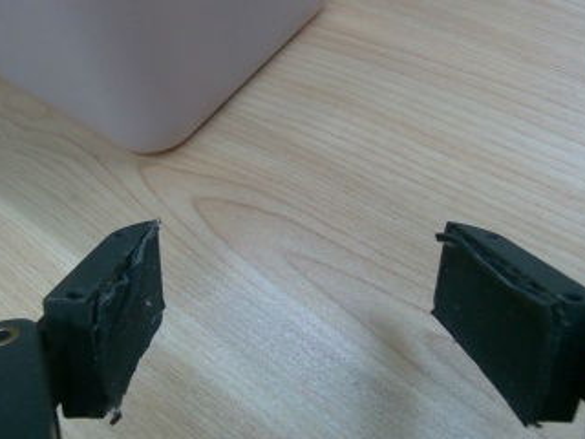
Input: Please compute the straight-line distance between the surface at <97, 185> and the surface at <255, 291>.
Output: Approximately 7.4 cm.
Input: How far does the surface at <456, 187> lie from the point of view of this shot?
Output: Approximately 15.4 cm.
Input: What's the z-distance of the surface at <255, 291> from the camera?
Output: Approximately 12.8 cm.
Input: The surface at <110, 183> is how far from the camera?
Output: Approximately 14.8 cm.
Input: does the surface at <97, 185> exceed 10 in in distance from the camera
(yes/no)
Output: No.
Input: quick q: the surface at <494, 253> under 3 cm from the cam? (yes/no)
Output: No.
